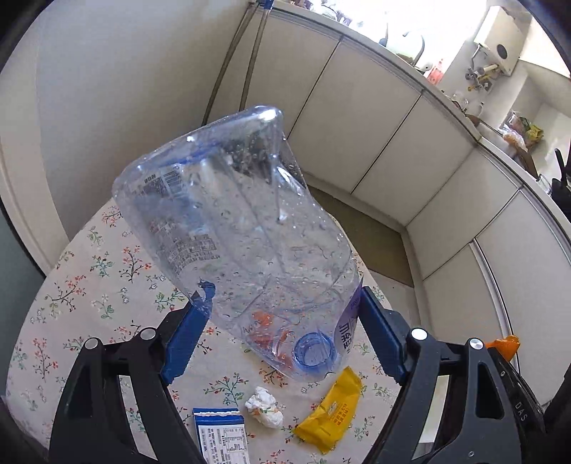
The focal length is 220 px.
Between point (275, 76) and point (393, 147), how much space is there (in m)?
0.599

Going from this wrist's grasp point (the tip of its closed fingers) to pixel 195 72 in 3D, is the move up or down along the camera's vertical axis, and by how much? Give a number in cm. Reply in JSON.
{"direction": "up", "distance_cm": 58.8}

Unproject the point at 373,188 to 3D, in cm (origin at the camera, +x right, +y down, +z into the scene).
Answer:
(44.4, -22.2, 102.9)

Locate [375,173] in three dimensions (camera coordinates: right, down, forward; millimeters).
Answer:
(431, -286, 969)

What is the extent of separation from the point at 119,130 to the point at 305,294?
0.587 m

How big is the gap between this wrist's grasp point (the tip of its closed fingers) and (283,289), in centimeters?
4.1

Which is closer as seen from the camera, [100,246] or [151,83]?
[100,246]

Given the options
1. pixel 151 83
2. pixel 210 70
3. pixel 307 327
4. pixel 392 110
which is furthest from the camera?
pixel 392 110

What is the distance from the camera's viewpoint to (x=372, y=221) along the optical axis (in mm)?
1155

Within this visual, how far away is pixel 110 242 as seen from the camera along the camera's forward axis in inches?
10.31

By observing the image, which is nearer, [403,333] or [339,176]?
[403,333]

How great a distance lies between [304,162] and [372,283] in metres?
0.710

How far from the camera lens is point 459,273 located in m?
0.669

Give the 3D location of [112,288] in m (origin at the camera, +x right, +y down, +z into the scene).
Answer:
(-0.236, 0.076, 0.226)

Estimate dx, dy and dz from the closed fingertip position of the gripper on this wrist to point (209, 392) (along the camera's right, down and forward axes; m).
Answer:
(-0.092, 0.160, 0.074)

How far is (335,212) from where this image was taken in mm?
1061

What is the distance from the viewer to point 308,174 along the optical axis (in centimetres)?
105.3

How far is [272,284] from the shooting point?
0.296ft

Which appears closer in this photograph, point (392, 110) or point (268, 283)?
point (268, 283)

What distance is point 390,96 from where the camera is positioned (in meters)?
0.707

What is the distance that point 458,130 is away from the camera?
70.5cm

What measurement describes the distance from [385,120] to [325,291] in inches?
37.33

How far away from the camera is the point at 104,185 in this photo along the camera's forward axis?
417 millimetres

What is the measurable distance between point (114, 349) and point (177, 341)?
0.028 metres

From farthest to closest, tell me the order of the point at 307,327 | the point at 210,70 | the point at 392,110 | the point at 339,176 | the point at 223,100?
the point at 339,176, the point at 223,100, the point at 392,110, the point at 210,70, the point at 307,327

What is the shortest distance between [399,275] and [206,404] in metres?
1.006

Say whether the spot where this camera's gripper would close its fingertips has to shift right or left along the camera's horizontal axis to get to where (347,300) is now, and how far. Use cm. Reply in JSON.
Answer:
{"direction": "right", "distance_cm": 2.9}
